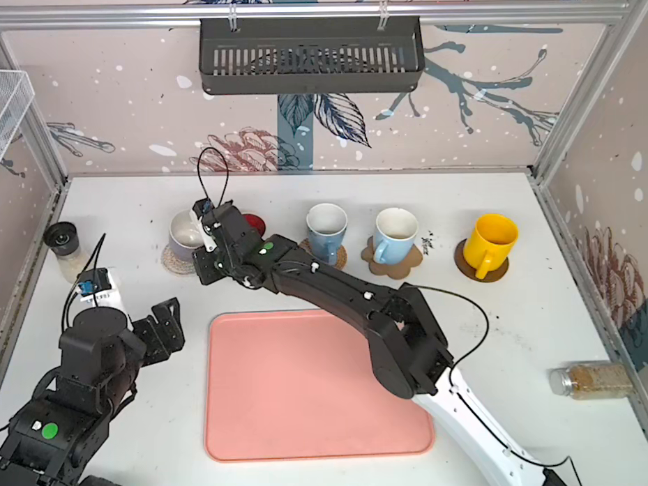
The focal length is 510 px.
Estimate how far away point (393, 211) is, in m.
1.015
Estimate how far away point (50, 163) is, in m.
1.213
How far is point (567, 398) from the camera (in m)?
0.866
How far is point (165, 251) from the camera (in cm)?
109.0
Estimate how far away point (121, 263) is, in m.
1.077
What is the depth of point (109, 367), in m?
0.549
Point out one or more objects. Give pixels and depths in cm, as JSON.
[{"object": "clear jar with grains", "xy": [579, 380], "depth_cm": 85.5}]
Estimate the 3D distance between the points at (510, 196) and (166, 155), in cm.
82.8
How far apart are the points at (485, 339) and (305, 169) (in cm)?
72.6
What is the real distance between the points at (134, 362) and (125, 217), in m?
0.574
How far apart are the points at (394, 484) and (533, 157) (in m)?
0.849
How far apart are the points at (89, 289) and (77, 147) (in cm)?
69.0
